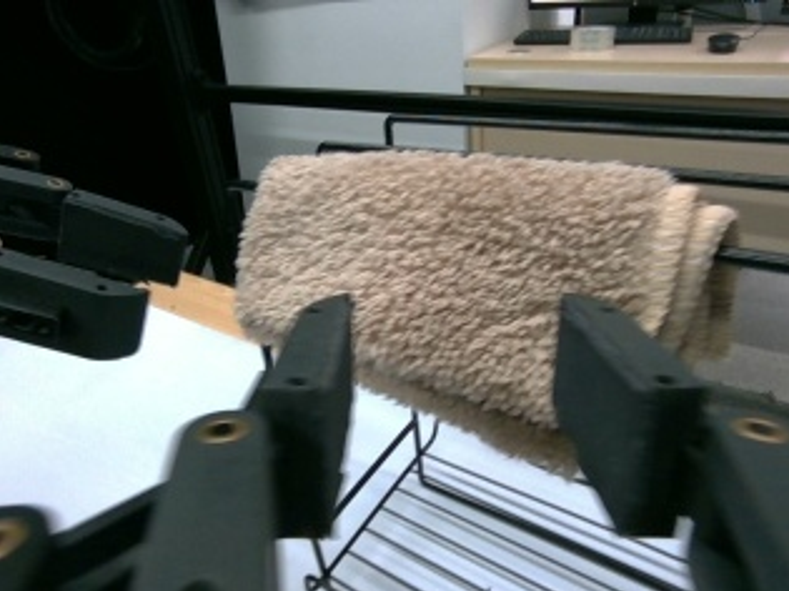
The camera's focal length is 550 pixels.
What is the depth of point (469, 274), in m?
0.132
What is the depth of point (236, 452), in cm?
6.3
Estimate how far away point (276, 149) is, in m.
1.780
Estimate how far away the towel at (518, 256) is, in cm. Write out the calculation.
Actual size ≈ 6.9 cm
Edge pixels: (445, 420), (561, 162)
Size in the image = √((561 − 445)² + (420 − 162)²) = 283 px
Distance = focal length × actual size ÷ size in the image = 550 × 6.9 ÷ 283 = 13.4 cm
